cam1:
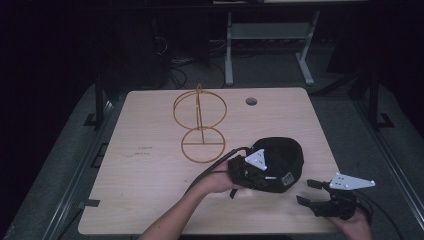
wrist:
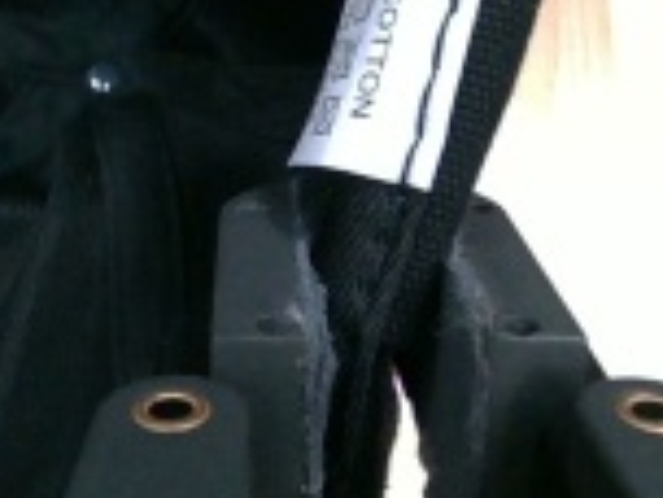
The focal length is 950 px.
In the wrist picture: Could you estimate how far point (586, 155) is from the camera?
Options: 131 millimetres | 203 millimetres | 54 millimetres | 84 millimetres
203 millimetres
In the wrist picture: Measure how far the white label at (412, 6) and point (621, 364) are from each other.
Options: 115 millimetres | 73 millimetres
115 millimetres
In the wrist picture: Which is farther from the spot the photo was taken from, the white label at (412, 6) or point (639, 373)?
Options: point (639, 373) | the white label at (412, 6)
point (639, 373)
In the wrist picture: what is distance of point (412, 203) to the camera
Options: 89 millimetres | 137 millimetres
89 millimetres
